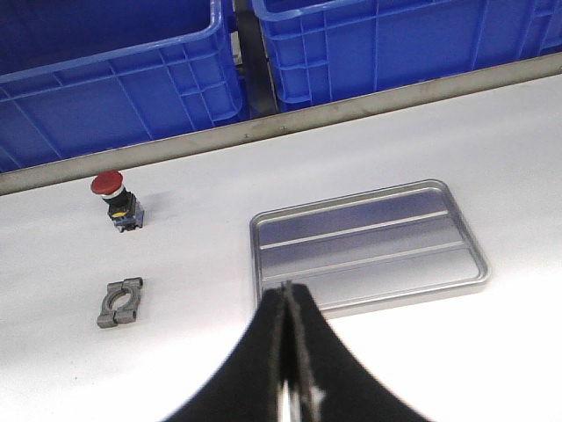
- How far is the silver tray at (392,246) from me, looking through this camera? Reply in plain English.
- From the lens, the silver tray at (392,246) is about 18.1 in away.
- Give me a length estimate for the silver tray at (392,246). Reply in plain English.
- In real life, the silver tray at (392,246) is about 9.0 in long.
